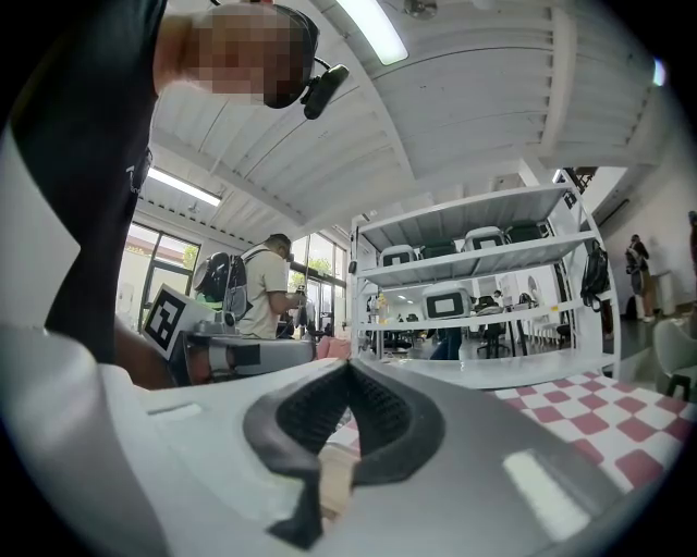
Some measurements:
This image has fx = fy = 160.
The distance between the camera and pixel [225, 247] comes out to 3.64 m.
Out of pixel [327, 177] and pixel [230, 236], the one further from the camera is pixel [230, 236].
The distance separating pixel [225, 247] and pixel [438, 209] is roughly 4.62 m.
Of pixel [361, 139] and pixel [438, 209], the camera is farther from pixel [361, 139].
In terms of distance to the camera, between pixel [322, 185] and pixel [487, 258] the larger belongs to pixel [322, 185].
The segment joining pixel [230, 236] and pixel [327, 177] has a length of 3.10 m.
